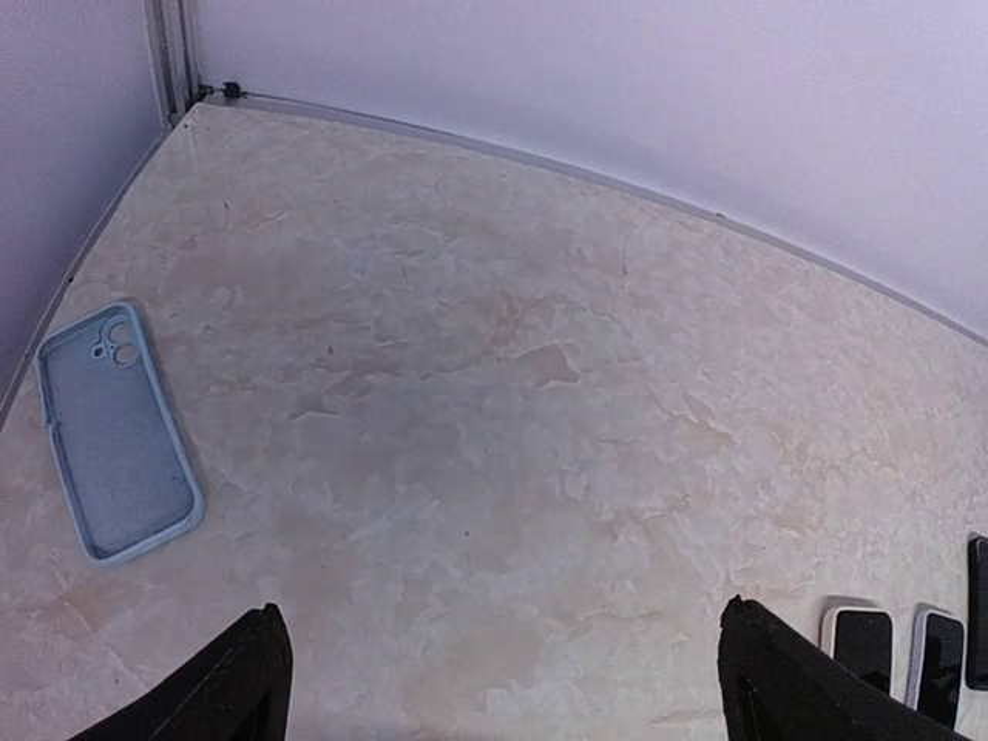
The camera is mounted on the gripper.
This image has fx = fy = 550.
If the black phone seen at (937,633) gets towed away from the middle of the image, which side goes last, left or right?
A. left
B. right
A
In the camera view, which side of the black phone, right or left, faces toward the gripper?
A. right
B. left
B
